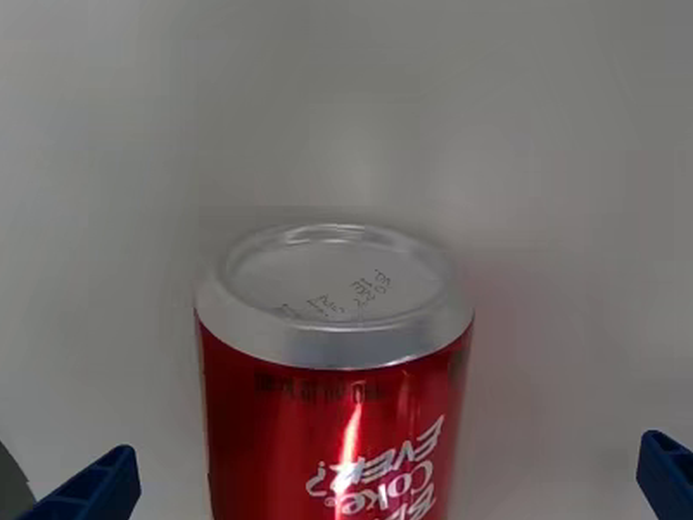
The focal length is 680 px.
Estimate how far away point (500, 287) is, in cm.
15.1
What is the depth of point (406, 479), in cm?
12.3
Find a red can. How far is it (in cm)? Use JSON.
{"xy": [332, 396], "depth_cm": 11.0}
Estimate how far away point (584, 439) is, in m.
0.16
